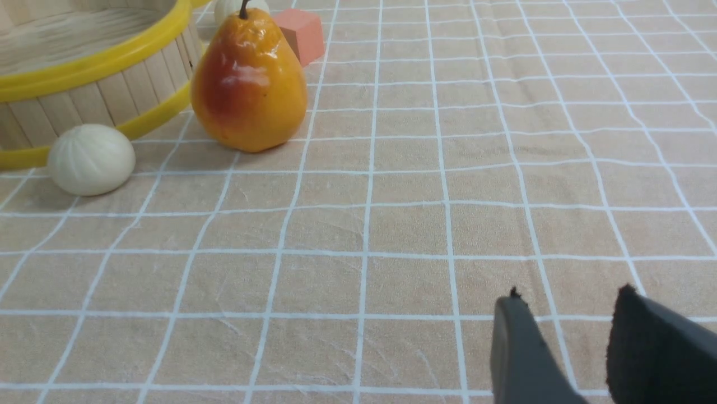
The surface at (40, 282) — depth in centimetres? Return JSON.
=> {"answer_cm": 29.0}
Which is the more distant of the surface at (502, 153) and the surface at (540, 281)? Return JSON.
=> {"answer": "surface at (502, 153)"}
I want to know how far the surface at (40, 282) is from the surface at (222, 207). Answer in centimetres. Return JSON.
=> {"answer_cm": 10.8}
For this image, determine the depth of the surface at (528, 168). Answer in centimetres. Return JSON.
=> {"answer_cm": 33.7}
